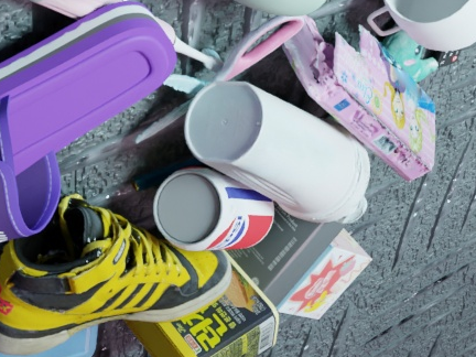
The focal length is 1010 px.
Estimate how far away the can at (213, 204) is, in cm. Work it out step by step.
Edge pixels: (152, 208), (275, 208)
Physical span parallel to the image plane ≈ 10.8 cm
Apparent span = 275 - 152 = 123 px
Distance from the camera = focal length * physical span / apparent span = 1010 * 10.8 / 123 = 88.7 cm
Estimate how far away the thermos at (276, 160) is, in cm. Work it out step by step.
Edge pixels: (190, 101), (367, 204)
Physical span parallel to the image plane ≈ 17.6 cm
Apparent span = sqrt((367 - 190)^2 + (204 - 101)^2) = 205 px
Distance from the camera = focal length * physical span / apparent span = 1010 * 17.6 / 205 = 86.7 cm
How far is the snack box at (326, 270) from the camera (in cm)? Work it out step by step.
Edge pixels: (350, 234), (284, 314)
Physical span parallel to the image plane ≈ 11.1 cm
Apparent span = sqrt((350 - 284)^2 + (314 - 234)^2) = 104 px
Distance from the camera = focal length * physical span / apparent span = 1010 * 11.1 / 104 = 107.8 cm
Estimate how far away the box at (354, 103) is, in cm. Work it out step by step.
Edge pixels: (293, 36), (434, 163)
Physical span parallel to the image plane ≈ 17.3 cm
Apparent span = sqrt((434 - 293)^2 + (163 - 36)^2) = 190 px
Distance from the camera = focal length * physical span / apparent span = 1010 * 17.3 / 190 = 92.0 cm
